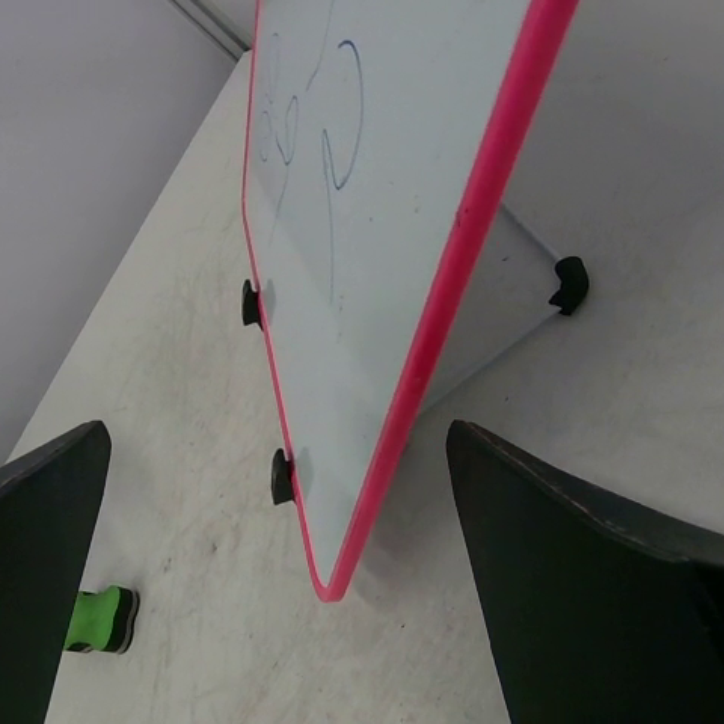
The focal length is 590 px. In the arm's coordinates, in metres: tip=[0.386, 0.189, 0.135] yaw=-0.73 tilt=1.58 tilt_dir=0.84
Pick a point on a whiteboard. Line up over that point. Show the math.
Whiteboard: pixel (380, 151)
Where the gripper would land: (377, 492)
Offset right in the image ~ 0.049 m
Offset up in the image ~ 0.070 m
Image right, in the arm's axes = (cos(yaw), sin(yaw)) = (cos(-0.73), sin(-0.73)) = (0.745, -0.667)
Image up, in the arm's axes = (-sin(yaw), cos(yaw)) = (0.667, 0.745)
Move = offset right * image right + offset up * image up = 0.049 * (0.745, -0.667) + 0.070 * (0.667, 0.745) = (0.083, 0.019) m
Goal = tip + move = (0.386, 0.189) + (0.083, 0.019) = (0.469, 0.208) m
Distance to move = sqrt(0.083**2 + 0.019**2) = 0.085 m
Lined up already (within 0.02 m)? 0.085 >= 0.02, so no
